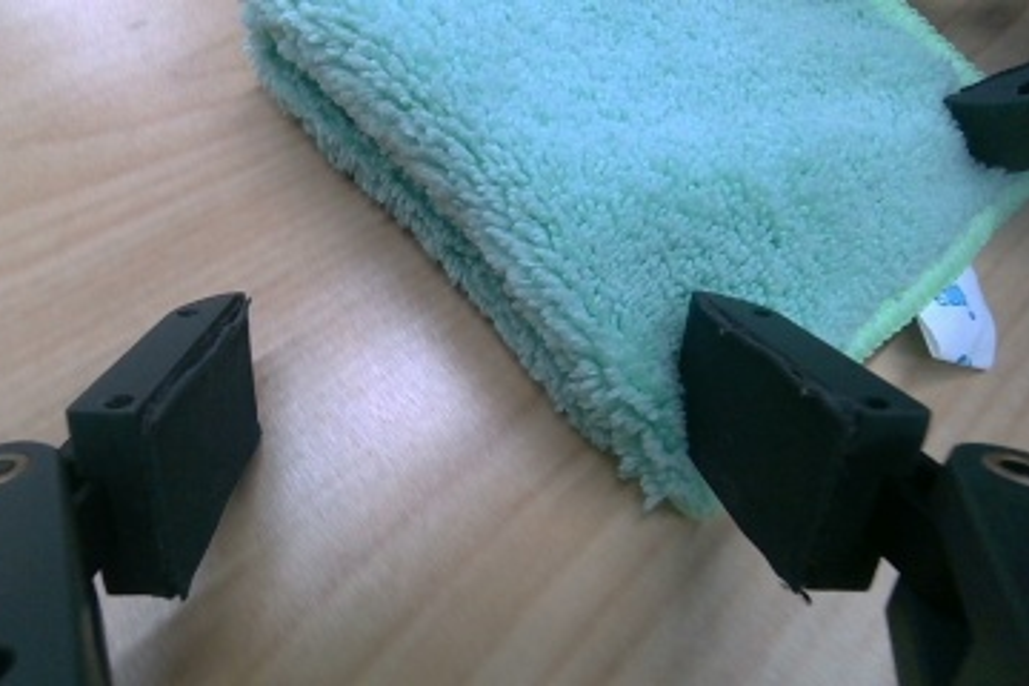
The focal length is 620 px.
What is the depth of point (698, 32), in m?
0.127
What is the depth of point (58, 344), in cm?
10.7
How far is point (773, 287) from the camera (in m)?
0.097
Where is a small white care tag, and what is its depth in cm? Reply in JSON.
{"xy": [958, 327], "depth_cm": 11.7}
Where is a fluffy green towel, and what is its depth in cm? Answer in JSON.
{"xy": [624, 152], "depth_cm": 11.1}
